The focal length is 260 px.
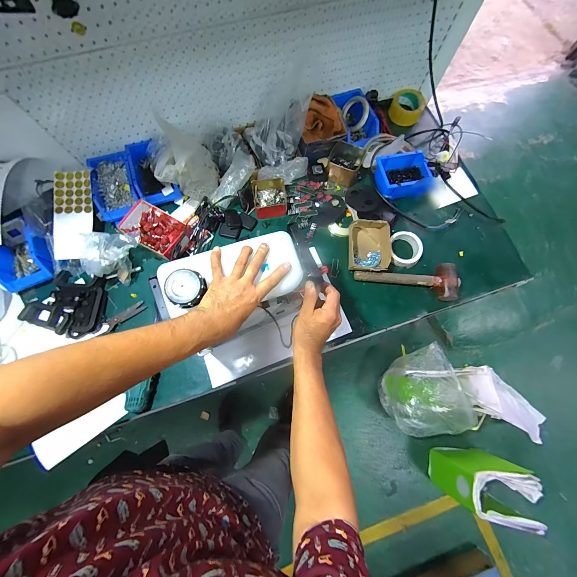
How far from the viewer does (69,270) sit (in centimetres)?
73.9

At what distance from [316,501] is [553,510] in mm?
1696

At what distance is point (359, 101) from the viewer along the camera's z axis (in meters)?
0.851

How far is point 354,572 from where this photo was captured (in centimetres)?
26.7

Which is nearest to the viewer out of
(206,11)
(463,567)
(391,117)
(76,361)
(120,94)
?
(76,361)

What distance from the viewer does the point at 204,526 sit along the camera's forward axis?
12.76 inches

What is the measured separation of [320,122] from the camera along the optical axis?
2.592 feet

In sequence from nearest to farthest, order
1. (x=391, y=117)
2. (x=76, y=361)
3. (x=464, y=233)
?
(x=76, y=361) → (x=464, y=233) → (x=391, y=117)

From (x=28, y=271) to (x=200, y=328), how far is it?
717 mm

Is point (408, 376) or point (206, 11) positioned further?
point (408, 376)

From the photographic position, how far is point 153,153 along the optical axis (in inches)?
30.09

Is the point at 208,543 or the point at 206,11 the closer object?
the point at 208,543

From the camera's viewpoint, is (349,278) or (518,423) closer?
(349,278)

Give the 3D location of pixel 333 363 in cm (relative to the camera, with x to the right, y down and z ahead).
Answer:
(23.5, 38.9, 135.2)

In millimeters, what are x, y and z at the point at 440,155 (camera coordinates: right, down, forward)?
(463, -405, 794)

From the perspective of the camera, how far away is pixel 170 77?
66.2 centimetres

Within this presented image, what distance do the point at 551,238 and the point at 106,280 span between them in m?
2.112

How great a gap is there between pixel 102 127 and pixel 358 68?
0.763m

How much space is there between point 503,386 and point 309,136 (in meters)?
1.548

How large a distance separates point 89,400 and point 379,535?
1501 mm

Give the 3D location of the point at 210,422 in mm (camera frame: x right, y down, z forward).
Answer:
(-389, 667, 1296)

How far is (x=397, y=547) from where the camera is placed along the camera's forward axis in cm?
114.8

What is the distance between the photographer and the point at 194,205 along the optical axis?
0.815 meters
